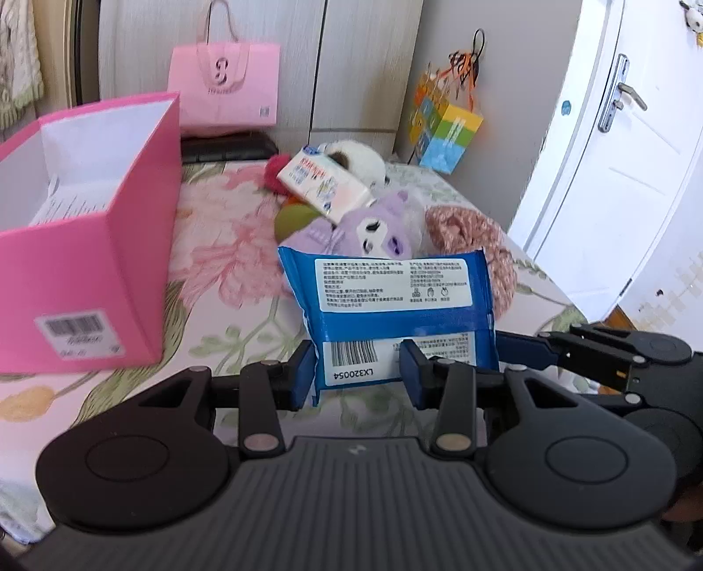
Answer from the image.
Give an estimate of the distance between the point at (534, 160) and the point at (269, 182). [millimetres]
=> 576
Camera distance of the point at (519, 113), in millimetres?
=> 624
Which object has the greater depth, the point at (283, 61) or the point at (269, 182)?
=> point at (283, 61)
